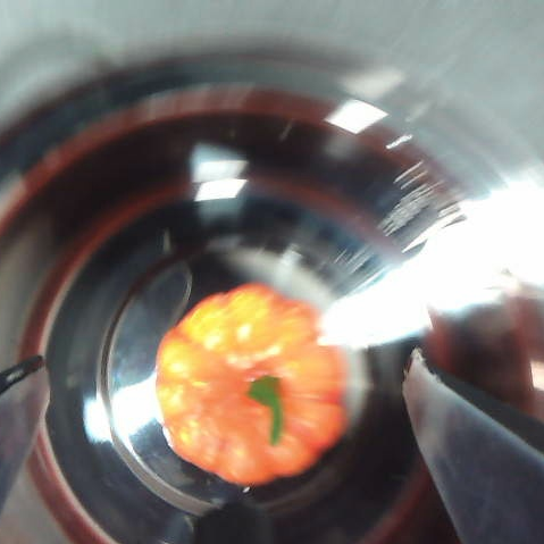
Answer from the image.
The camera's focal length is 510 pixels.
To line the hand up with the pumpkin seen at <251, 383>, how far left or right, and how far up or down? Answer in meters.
It needs 0.009 meters to the right and 0.034 meters down.
